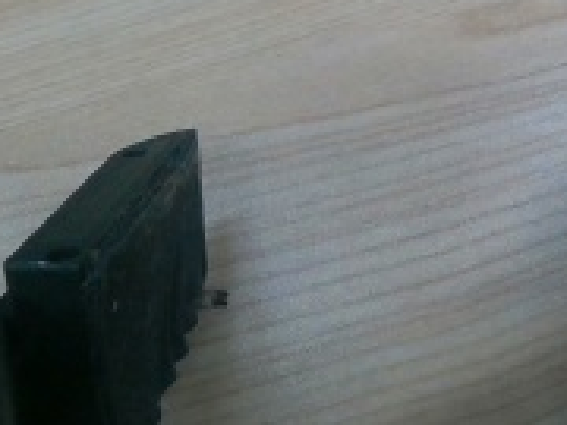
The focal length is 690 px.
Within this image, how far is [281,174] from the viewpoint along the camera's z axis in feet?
0.371

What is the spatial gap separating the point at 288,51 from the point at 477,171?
41 millimetres

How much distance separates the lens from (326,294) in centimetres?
10.4

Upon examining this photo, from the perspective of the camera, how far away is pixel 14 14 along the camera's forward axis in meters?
0.133

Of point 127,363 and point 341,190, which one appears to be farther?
point 341,190

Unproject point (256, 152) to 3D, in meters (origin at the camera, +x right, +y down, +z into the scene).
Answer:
(-0.004, -0.010, 0.115)

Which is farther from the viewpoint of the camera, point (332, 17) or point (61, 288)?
point (332, 17)

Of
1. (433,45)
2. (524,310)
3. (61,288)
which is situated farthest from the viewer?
(433,45)

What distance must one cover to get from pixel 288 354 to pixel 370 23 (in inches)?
2.44

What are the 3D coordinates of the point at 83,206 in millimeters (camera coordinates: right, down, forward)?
(-21, -1, 75)

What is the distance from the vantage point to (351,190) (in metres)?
0.110

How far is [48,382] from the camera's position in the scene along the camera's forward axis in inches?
2.64

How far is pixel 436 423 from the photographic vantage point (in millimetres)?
95

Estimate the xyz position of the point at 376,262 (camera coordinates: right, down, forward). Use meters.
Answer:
(0.015, 0.008, 0.105)

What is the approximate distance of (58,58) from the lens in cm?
12.8

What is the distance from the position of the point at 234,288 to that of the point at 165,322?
25mm

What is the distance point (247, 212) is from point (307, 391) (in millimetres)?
30

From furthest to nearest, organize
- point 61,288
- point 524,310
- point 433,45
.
1. point 433,45
2. point 524,310
3. point 61,288

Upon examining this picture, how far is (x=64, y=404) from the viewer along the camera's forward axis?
6.8 cm

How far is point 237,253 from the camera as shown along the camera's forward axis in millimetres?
108

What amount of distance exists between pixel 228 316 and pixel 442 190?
0.127ft

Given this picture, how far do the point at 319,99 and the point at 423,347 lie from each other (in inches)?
1.81

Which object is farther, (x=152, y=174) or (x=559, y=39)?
(x=559, y=39)
